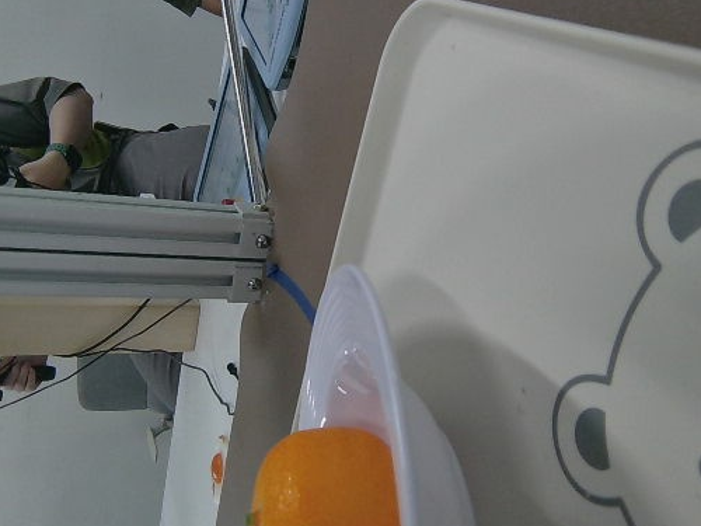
**Question:** Depth of the spot at [334, 37] minus depth of the spot at [342, 349]?
**Answer:** 11.0 centimeters.

**Question:** Depth of the spot at [213, 156] minus depth of the spot at [370, 146]?
**Answer:** 71.0 centimeters.

**Question:** Depth of the spot at [445, 222] minus depth of the spot at [582, 397]?
**Answer:** 7.0 centimeters.

**Question:** Kindly provide the distance between the spot at [334, 37] and the spot at [582, 397].
**Answer:** 27.0 centimeters.

**Question:** Say whether the spot at [647, 326] is located less than 9.2 centimeters from the camera that shot this.
**Answer:** No.

